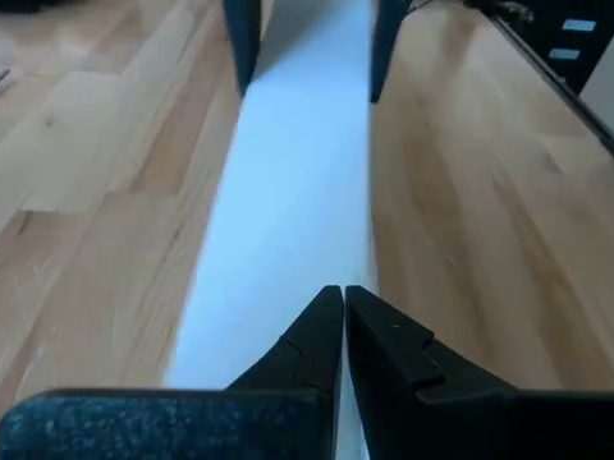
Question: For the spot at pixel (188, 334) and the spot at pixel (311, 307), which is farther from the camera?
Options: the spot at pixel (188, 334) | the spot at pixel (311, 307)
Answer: the spot at pixel (188, 334)

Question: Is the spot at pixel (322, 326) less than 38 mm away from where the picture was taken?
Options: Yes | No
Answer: No

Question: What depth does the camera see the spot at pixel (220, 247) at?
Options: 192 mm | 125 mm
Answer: 125 mm

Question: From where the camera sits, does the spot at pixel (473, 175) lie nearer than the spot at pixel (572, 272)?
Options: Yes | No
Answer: No

